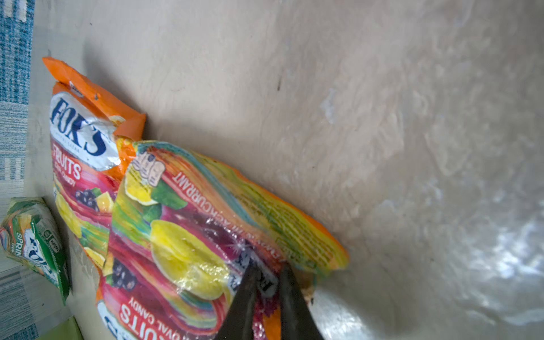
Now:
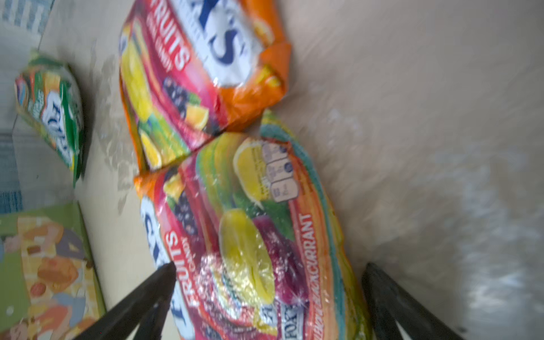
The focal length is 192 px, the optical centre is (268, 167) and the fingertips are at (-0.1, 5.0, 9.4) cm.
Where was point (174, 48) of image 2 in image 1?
[70, 169]
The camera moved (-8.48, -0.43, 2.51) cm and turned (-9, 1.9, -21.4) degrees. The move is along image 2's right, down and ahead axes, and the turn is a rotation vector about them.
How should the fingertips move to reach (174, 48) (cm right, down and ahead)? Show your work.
Same point in image 1: (70, 169)
Lens distortion: small
Without the rotation = (70, 169) rotated by (9, -1.9, 21.4) degrees = (67, 59)
Parallax in x = 67 - 174 = -107 px
Pixels from centre = 67 - 268 = -201 px
Depth = (focal length * move right - pixels from centre * move ahead) / parallax = (192 * (-8.48) - (-201) * 2.51) / (-107) = (-1628.16 - (-504.51)) / (-107) = -1123.65 / (-107) = 10.5 cm
Right of the camera ~ -5.2 cm
Down from the camera ~ -6.2 cm
Offset = (right, down, depth) - fingertips = (-5.2, -6.2, 10.5) - (-0.1, 5.0, 9.4) = (-5.1, -11.2, 1.1) cm
Would the fingertips close on that exact spot? no
